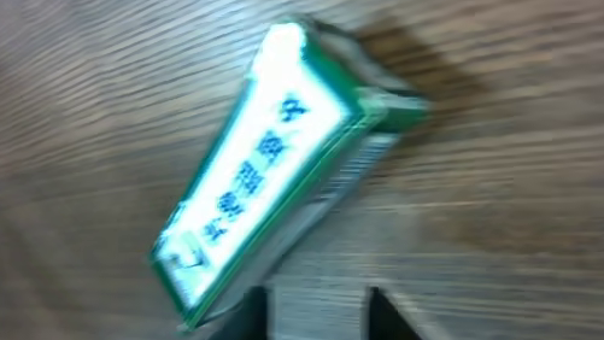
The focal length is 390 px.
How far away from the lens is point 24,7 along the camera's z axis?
7.01 inches

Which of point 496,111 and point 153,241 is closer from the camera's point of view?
point 496,111

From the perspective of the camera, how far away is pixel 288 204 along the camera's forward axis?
9.2 cm

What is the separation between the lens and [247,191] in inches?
3.81

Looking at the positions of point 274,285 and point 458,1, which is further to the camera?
point 274,285

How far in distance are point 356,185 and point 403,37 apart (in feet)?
0.14

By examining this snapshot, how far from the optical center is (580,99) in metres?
0.08

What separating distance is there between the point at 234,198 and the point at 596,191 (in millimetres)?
85

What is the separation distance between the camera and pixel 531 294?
0.325 feet

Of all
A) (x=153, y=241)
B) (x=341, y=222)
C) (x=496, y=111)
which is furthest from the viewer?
(x=153, y=241)

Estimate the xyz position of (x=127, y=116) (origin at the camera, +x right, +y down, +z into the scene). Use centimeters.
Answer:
(-7.1, -2.2, 16.1)

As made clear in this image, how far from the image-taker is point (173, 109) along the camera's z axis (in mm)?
147

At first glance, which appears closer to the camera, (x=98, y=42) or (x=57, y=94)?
(x=98, y=42)

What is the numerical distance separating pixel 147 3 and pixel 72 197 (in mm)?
109

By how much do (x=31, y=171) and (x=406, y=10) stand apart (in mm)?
208

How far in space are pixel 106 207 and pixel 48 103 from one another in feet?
0.19

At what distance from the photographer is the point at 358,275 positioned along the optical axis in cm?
12.4

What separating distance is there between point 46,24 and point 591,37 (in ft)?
0.66

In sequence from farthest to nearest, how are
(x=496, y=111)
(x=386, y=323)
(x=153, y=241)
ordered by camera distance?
(x=153, y=241) > (x=496, y=111) > (x=386, y=323)

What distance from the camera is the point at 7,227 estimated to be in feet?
0.79

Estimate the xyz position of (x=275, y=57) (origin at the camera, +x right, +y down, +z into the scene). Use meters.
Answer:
(-0.006, -0.024, 0.084)

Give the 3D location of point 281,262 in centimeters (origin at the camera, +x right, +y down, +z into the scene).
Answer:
(-0.7, 3.2, 13.9)

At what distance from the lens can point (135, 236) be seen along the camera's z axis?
17.9 centimetres
